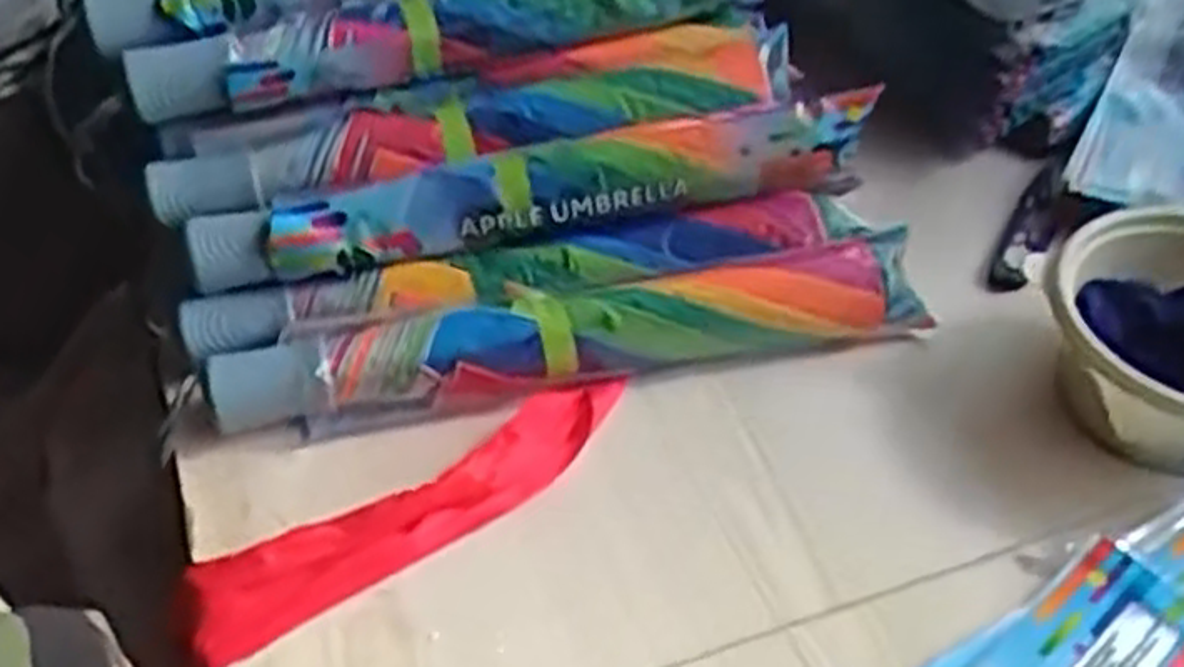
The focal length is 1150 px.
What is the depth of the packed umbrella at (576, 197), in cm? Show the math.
Edge pixels: (185, 247), (860, 130)
Physical span ≈ 35.9 cm
Span in the image = √((860 - 185)² + (247 - 130)²) = 685 px
Depth = focal length × physical span / span in the image = 1150 × 35.9 / 685 = 60.3 cm
